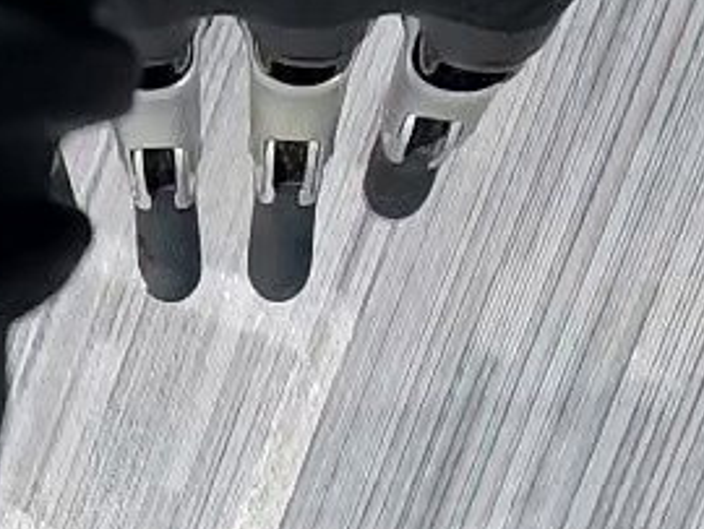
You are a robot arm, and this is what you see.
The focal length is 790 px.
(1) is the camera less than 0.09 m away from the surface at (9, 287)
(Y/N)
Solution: Y
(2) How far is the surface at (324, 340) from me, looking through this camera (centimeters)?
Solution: about 58.1 cm
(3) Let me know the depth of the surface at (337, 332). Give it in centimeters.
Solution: about 57.9 cm
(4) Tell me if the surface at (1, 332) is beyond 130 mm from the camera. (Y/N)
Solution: N
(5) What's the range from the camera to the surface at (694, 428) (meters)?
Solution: about 0.505 m
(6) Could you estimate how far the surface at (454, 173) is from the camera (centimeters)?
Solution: about 57.3 cm
